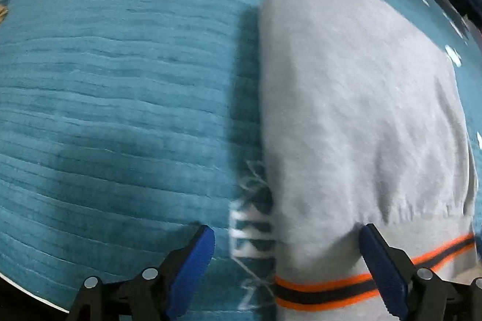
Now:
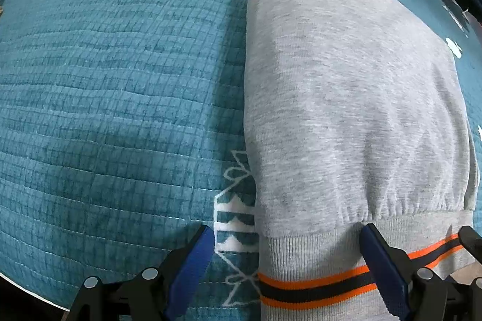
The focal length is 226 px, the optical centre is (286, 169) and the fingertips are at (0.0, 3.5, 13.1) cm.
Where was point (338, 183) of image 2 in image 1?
[351, 193]
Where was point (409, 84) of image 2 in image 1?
[414, 100]
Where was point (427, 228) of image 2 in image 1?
[432, 233]
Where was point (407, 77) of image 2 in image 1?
[413, 93]
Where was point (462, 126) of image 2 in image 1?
[461, 137]
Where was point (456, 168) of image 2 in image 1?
[456, 177]
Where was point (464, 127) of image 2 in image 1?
[464, 138]
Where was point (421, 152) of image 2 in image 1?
[427, 162]
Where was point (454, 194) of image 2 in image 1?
[455, 201]
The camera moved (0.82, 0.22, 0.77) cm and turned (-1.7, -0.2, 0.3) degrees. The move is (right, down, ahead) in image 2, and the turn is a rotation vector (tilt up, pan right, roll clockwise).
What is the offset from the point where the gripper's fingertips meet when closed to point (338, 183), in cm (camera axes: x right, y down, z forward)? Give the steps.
Same point in image 1: (351, 193)
Lens distortion: too large to triangulate
Estimated depth ~ 10.8 cm
Right of the camera = (x - centre x) * depth / focal length = (338 - 286) * 10.8 / 226 = 2.5 cm
Down from the camera = (y - centre y) * depth / focal length = (183 - 169) * 10.8 / 226 = 0.7 cm
From the fingertips = (right, down, depth) - fingertips = (2.5, 0.7, 10.8) - (0.0, 3.5, 13.1) = (2.5, -2.8, -2.3) cm
Would closing now pinch that exact spot? no
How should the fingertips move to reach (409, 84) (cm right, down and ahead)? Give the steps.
Same point in image 1: (414, 100)
Lens distortion: too large to triangulate
Estimated depth ~ 14.1 cm
Right of the camera ~ 9.1 cm
Down from the camera ~ -6.3 cm
From the fingertips = (right, down, depth) - fingertips = (9.1, -6.3, 14.1) - (0.0, 3.5, 13.1) = (9.1, -9.8, 1.0) cm
Would closing now pinch that exact spot? no
